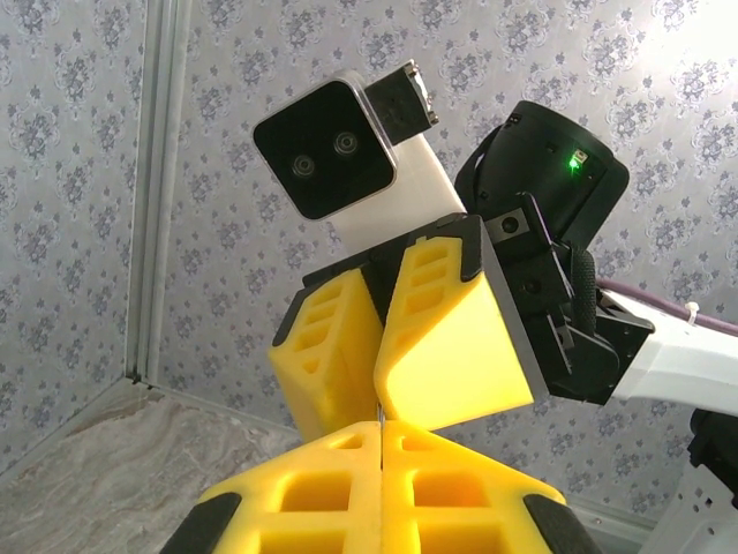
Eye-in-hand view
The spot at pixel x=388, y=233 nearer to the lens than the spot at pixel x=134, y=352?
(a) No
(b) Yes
b
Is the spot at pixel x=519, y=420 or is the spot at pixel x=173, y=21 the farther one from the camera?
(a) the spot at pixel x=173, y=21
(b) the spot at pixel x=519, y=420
b
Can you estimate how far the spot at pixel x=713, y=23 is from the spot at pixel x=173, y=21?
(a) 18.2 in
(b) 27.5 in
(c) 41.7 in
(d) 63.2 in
b
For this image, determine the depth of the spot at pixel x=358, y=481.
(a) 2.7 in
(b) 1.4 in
a
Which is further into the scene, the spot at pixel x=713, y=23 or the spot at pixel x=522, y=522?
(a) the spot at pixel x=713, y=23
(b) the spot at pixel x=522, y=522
a
